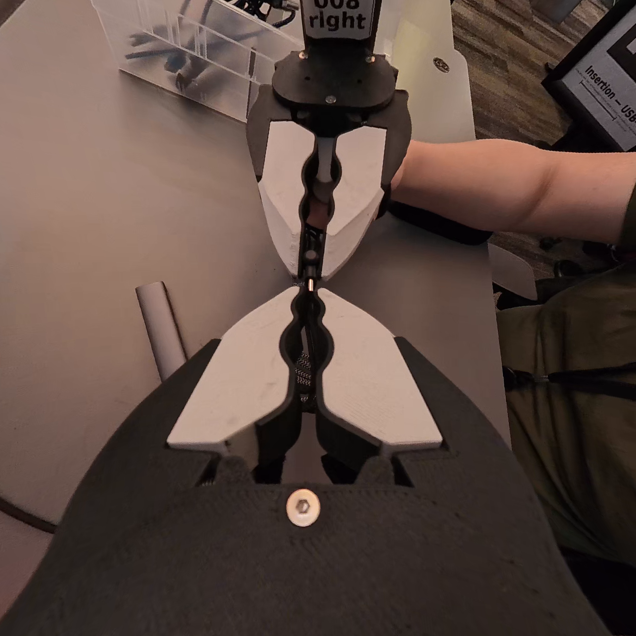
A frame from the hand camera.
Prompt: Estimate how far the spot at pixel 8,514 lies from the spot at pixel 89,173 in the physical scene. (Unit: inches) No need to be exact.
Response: ~10in.

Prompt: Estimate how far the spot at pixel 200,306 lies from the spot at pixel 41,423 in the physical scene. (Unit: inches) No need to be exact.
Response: ~5in.

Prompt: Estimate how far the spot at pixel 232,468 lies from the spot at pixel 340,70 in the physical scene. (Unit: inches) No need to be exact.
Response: ~8in.

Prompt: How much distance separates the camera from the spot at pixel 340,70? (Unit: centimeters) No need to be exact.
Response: ~16cm.

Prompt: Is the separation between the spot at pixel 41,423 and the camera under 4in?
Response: No.

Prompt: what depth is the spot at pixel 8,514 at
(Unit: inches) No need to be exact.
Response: ~7in.

